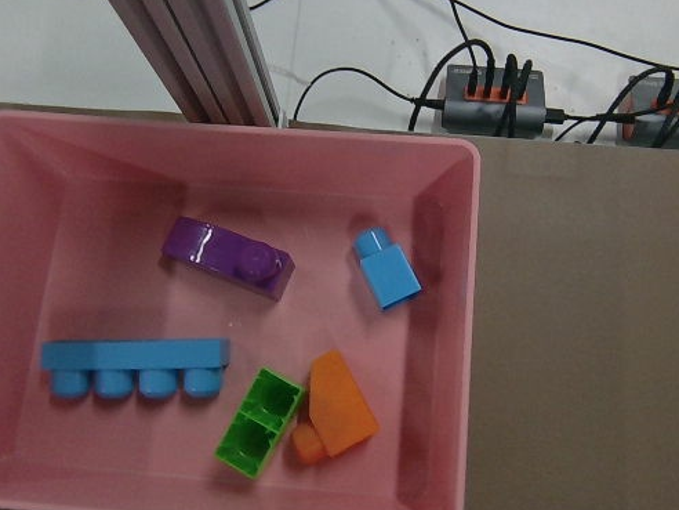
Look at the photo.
Query: Please report the distance between the lens and pixel (478, 55). I need it in centimeters. Use a full sentence.
Result: Seen from the camera, pixel (478, 55) lies at a depth of 63.2 cm.
Query: Under 30 cm from the camera, pixel (195, 143)? Write 1 for yes and 0 for no.
Result: 0
Query: From where this photo was taken, how far away is pixel (36, 412) (centimeters)? Tell me briefly.
Result: The camera is separated from pixel (36, 412) by 47.6 cm.
Query: Find the distance between pixel (647, 255) and the camera. I need it in centimeters. Use a full sentence.
Result: The estimated depth of pixel (647, 255) from the camera is 47.7 cm.
